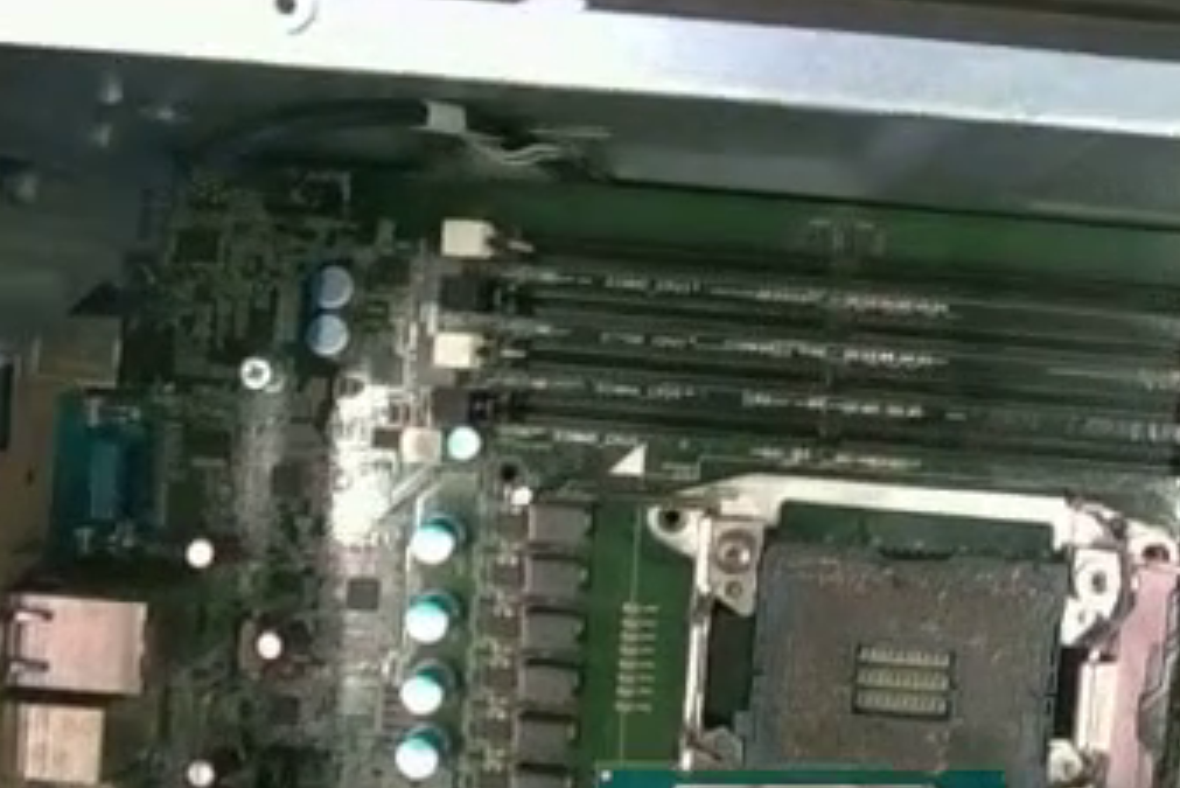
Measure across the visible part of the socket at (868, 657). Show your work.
Real size ≈ 5.9 cm
Opposite edges: (753, 641), (1055, 683)
Apparent size = √((1055 - 753)² + (683 - 641)²) = 305 px
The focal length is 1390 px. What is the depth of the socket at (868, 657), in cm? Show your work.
Distance = focal length · real size / apparent size = 1390 · 5.9 / 305 = 26.9 cm
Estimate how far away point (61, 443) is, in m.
0.259
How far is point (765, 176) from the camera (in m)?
0.266
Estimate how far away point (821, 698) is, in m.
0.270
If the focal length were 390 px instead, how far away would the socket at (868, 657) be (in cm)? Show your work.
Distance = focal length · real size / apparent size = 390 · 5.9 / 305 = 7.5 cm
